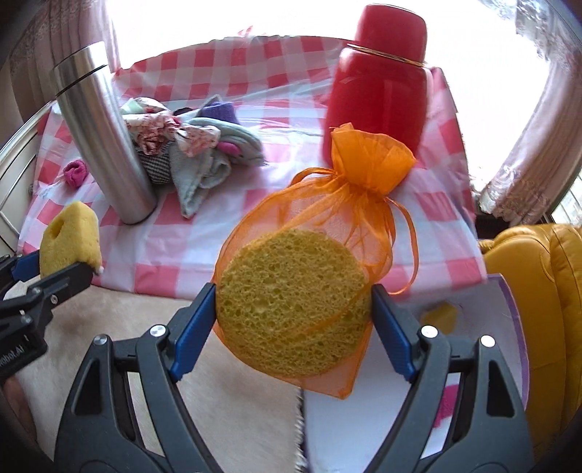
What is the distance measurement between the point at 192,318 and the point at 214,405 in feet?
0.360

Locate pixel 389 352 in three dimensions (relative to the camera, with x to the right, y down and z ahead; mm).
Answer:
(40, 53, 76)

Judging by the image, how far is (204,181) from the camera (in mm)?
254

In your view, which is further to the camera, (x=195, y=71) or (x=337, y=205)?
(x=195, y=71)

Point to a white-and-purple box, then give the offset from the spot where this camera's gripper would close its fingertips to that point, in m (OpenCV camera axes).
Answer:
(473, 327), offset (0.308, 0.138, 0.133)

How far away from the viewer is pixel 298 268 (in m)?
0.104

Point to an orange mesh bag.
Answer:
(327, 203)

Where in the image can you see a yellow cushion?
(538, 298)

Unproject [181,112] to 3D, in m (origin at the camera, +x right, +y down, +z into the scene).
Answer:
(-0.241, -0.245, 0.390)

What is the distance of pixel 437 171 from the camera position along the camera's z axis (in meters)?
0.291

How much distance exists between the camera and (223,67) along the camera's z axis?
48.2 centimetres

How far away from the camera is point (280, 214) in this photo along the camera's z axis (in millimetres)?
121

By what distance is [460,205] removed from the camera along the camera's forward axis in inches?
9.98

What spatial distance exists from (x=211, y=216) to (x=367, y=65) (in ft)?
0.775

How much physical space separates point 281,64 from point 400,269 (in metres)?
0.566

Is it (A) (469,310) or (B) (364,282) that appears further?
(A) (469,310)

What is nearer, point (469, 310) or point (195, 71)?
point (469, 310)

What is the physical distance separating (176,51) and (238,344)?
0.719 metres

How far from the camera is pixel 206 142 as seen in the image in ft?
0.747

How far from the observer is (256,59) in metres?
0.476
